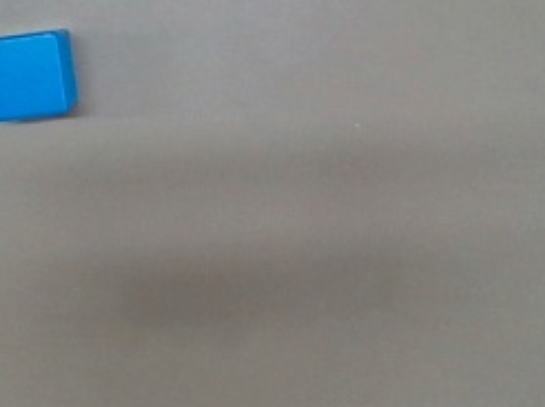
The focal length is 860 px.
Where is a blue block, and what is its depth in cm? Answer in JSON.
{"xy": [25, 69], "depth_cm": 51.2}
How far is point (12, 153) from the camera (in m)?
0.566
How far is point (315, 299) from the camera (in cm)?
57.9
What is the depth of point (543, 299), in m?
0.577
